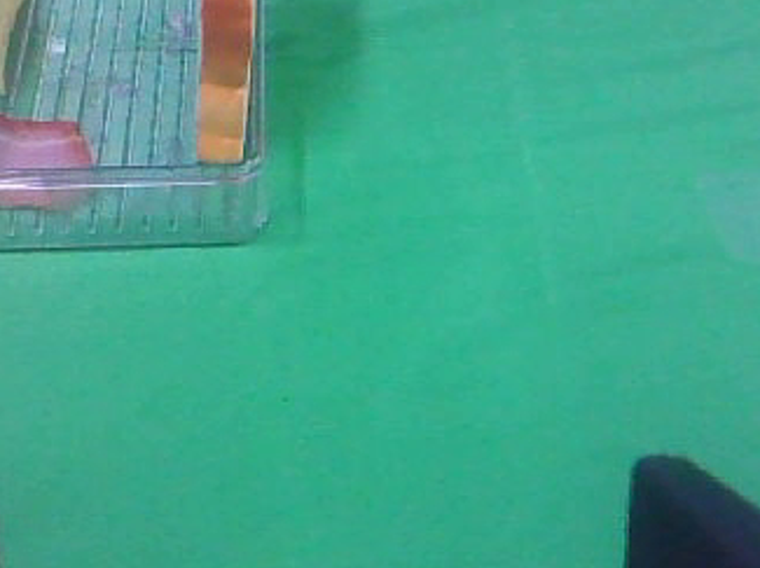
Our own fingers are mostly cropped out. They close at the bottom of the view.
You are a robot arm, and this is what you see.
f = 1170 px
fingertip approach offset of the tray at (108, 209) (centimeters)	33.3
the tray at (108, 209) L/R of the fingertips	left
